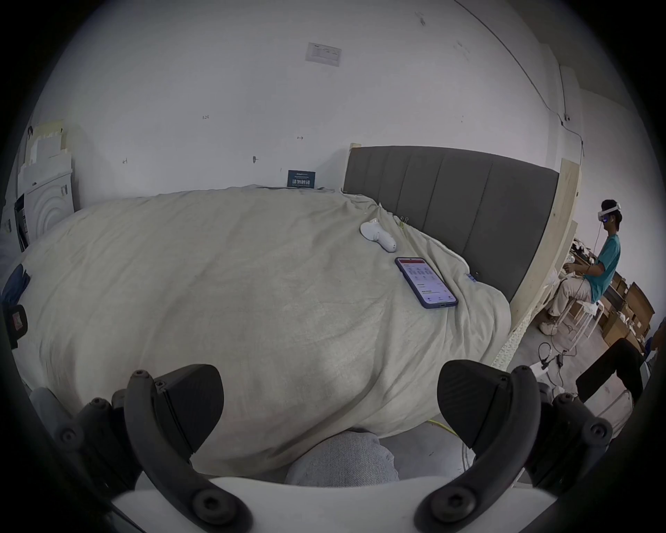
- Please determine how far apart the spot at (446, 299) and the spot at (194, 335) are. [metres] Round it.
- 0.40 metres.
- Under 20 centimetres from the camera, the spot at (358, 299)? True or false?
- False.
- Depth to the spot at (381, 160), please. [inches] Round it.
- 30 inches.
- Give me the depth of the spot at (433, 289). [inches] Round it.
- 14 inches.
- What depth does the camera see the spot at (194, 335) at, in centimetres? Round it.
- 20 centimetres.
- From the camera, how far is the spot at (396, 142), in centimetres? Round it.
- 121 centimetres.
